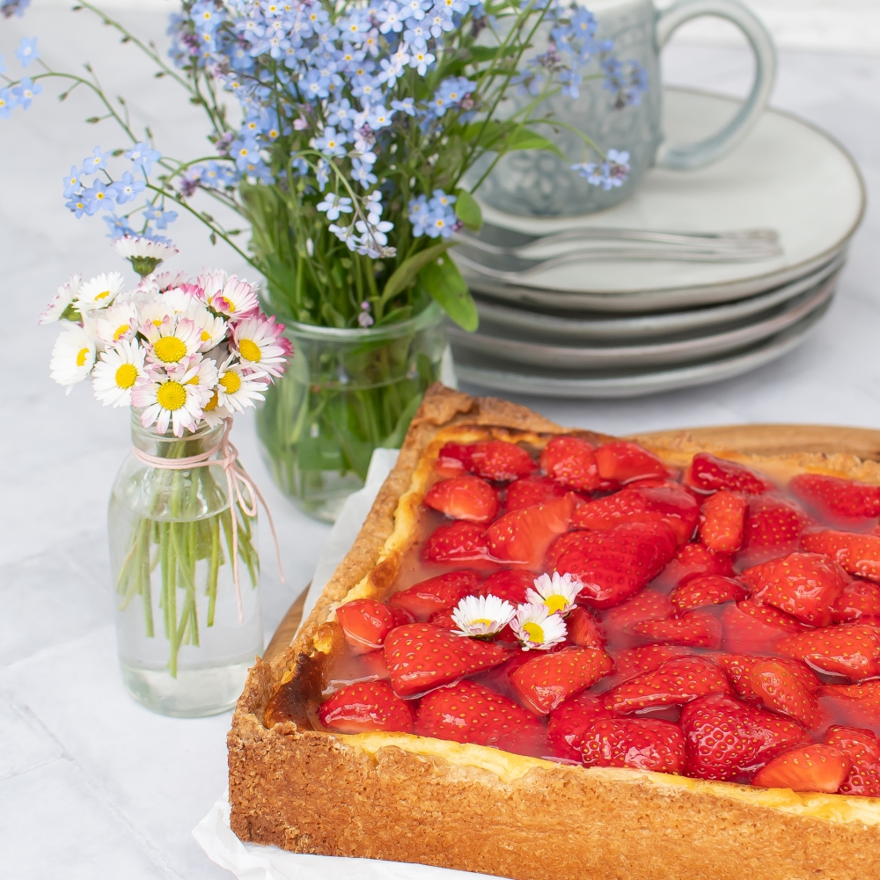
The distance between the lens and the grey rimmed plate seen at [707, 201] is 0.938 metres.
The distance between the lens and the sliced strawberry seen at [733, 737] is 0.630 metres.
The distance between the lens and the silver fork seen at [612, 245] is 0.882 metres.
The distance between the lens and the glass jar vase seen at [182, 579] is 0.703 metres.
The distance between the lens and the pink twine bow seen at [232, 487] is 0.689 metres.
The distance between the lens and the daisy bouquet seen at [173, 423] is 0.642 metres.
